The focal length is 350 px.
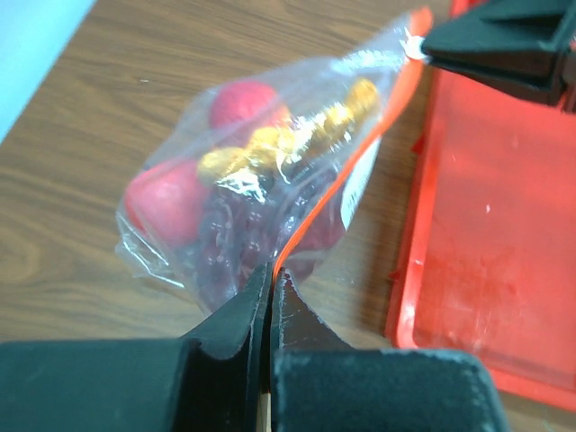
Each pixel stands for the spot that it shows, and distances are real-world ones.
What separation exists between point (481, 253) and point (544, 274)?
7.1cm

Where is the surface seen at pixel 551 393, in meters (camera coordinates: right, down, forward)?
(0.191, 0.130, 0.258)

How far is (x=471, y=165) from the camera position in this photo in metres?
0.40

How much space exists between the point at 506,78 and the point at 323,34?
11.19 inches

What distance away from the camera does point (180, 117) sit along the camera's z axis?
38.0cm

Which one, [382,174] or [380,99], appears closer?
[380,99]

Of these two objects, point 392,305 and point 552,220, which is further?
point 552,220

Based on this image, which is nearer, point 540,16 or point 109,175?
point 540,16

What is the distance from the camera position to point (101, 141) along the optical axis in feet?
1.19

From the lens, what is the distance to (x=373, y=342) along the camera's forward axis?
331 millimetres

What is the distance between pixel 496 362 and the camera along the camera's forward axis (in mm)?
335

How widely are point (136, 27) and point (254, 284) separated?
0.42 metres

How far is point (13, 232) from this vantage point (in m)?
0.33

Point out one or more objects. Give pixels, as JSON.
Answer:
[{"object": "zip-top bag", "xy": [271, 172]}]

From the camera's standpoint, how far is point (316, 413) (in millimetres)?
30

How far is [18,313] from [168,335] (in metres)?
0.13

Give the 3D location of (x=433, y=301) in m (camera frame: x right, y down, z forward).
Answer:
(0.138, 0.081, 0.346)

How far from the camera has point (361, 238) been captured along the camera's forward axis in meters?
0.36
